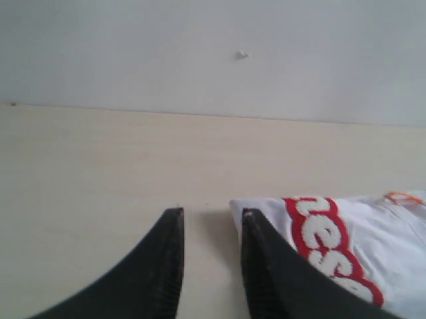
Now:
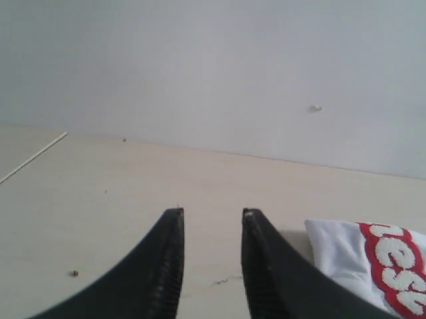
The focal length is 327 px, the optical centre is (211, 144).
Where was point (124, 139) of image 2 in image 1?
[13, 103]
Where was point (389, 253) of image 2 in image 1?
[315, 233]
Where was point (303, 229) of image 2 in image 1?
[227, 207]
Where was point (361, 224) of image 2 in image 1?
[287, 201]
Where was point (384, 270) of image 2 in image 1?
[310, 253]
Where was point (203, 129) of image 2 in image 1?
[113, 86]
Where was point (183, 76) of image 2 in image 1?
[75, 20]
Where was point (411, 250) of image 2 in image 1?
[336, 226]
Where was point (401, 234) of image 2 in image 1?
[328, 208]
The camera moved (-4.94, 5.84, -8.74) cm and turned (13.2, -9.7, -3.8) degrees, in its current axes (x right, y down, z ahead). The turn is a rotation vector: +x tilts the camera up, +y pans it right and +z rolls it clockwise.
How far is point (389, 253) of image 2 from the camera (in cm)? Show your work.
In image 1: (315, 233)
Lens distortion: small
Corrected for the turn = (315, 233) rotated by (-13.2, 9.7, 3.8) degrees = (385, 342)
Disparity in y = 342 - 253 = 89 px
Pixels from centre = 342 - 144 = 198 px
Depth = (focal length * move down - pixels from centre * move ahead) / disparity = (327 * 5.84 - 198 * (-8.74)) / 89 = (1909.68 - (-1730.52)) / 89 = 3640.2 / 89 = 40.9 cm
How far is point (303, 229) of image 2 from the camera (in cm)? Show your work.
In image 1: (227, 207)
Lens distortion: small
Corrected for the turn = (227, 207) rotated by (-13.2, 9.7, 3.8) degrees = (280, 296)
Disparity in y = 296 - 229 = 67 px
Pixels from centre = 296 - 144 = 152 px
Depth = (focal length * move down - pixels from centre * move ahead) / disparity = (327 * 5.84 - 152 * (-8.74)) / 67 = (1909.68 - (-1328.48)) / 67 = 3238.16 / 67 = 48.3 cm
